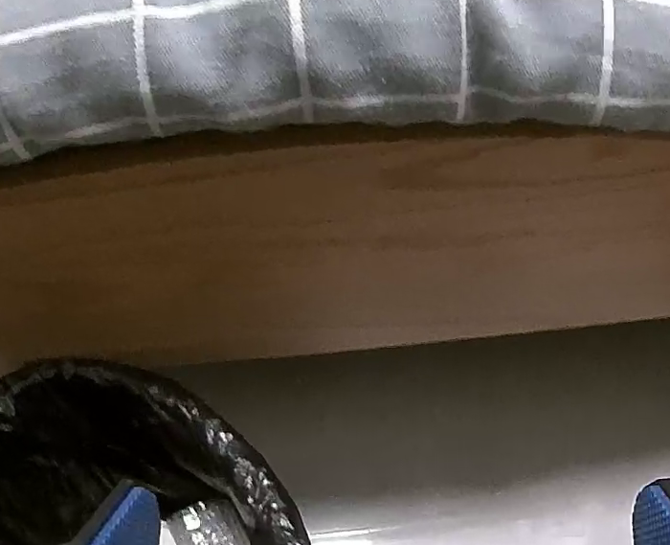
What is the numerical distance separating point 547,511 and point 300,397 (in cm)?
27.9

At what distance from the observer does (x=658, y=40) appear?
15.9 cm

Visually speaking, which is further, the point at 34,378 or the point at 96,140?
the point at 34,378

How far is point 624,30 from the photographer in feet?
0.520

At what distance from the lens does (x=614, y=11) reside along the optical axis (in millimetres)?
157

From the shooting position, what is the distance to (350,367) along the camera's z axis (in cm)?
61.7

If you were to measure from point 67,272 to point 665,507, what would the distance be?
0.839 ft

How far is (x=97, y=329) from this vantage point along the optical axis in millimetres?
305

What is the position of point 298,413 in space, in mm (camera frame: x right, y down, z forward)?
(-39, 142, 590)

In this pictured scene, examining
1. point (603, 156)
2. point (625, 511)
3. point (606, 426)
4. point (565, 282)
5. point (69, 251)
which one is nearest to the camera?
point (603, 156)

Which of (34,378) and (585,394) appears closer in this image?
(34,378)

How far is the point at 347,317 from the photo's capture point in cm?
32.0

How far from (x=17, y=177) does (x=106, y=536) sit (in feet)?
0.559

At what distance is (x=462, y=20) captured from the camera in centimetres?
16.0

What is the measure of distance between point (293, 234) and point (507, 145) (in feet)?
0.319

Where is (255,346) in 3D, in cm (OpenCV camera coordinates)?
(-4.6, 4.2, 33.6)

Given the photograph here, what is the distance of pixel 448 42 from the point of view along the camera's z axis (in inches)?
6.42

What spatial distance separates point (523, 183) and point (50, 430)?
0.316 meters

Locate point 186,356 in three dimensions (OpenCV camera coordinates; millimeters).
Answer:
(-89, 48, 340)

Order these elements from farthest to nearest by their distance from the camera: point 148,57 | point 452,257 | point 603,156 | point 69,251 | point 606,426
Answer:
point 606,426, point 452,257, point 69,251, point 603,156, point 148,57

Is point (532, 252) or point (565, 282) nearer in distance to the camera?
point (532, 252)

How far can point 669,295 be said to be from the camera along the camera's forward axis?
0.333 metres

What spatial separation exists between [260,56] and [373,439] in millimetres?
472
